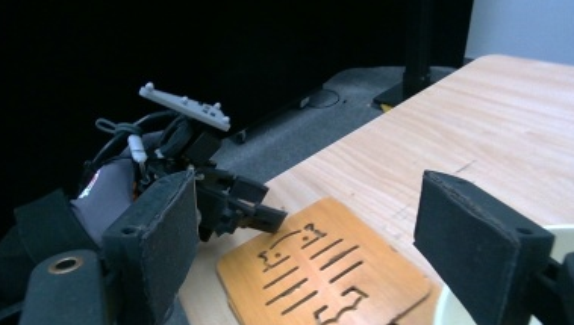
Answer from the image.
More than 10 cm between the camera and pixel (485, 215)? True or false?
False
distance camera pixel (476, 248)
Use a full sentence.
The depth of pixel (476, 248) is 7.5 cm.
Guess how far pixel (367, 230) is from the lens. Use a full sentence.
Measured from the camera, pixel (367, 230) is 31.1 cm away.
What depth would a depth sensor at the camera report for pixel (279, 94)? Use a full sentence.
Pixel (279, 94) lies at roughly 163.6 cm from the camera.
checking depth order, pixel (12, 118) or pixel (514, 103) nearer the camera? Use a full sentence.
Looking at pixel (12, 118) and pixel (514, 103), what sits nearer the lens is pixel (514, 103).
